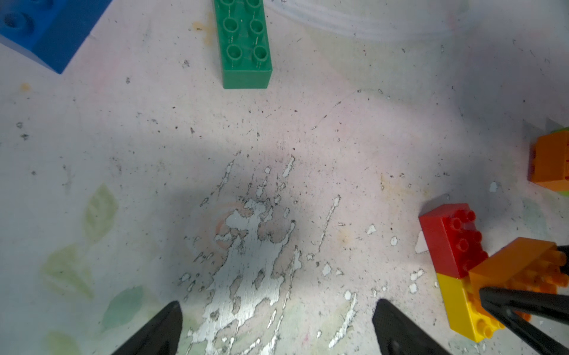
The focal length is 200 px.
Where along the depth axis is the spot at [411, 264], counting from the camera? Somewhere near 16.5 centimetres.
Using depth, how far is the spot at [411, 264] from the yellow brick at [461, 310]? Roughly 4.6 centimetres in a straight line.
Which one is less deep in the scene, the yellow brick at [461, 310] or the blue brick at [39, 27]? The blue brick is closest.
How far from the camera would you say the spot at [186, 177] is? 13.1 centimetres, roughly.
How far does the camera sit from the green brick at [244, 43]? The depth is 12.6 centimetres.
